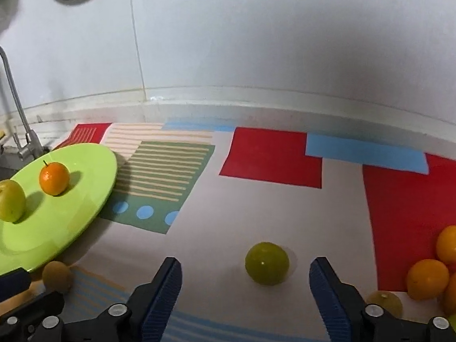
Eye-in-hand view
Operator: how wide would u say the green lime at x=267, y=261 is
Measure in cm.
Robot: 2.9 cm
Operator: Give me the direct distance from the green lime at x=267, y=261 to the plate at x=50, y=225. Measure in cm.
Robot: 22.1 cm
